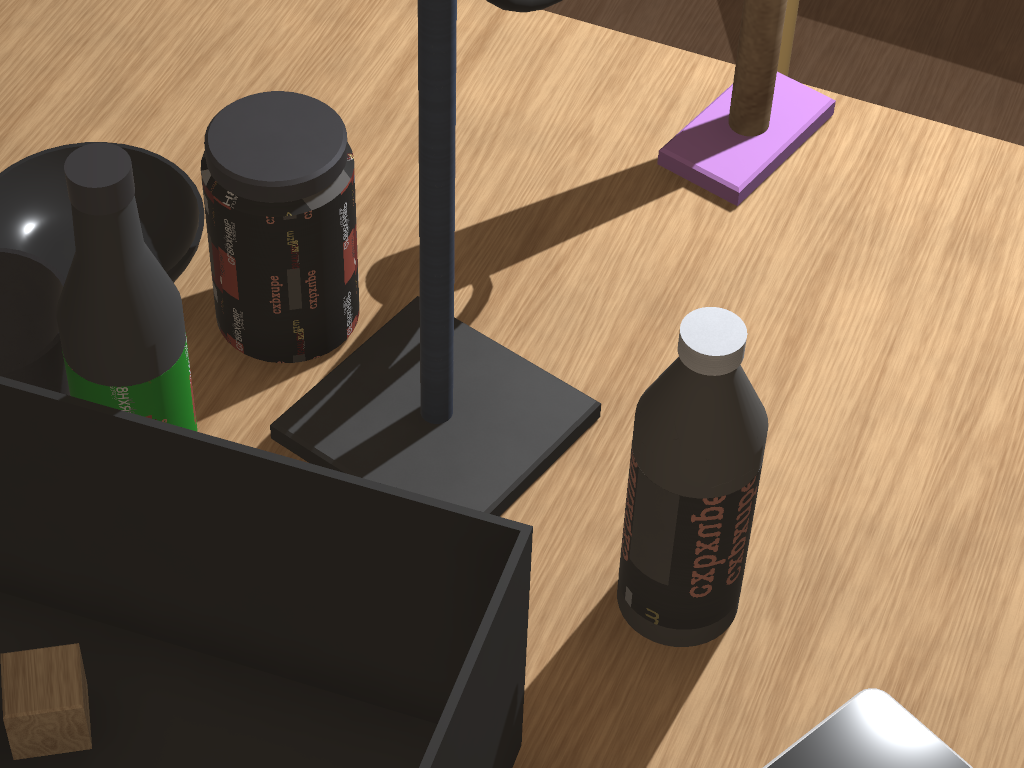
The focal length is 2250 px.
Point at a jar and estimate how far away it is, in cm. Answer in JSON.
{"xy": [281, 226], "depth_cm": 116.0}
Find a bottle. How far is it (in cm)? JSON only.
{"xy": [692, 487], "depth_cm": 103.1}
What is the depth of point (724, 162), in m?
1.34
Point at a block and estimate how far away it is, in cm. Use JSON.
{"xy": [45, 701], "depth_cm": 104.5}
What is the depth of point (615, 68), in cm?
142.2
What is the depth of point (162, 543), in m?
1.05
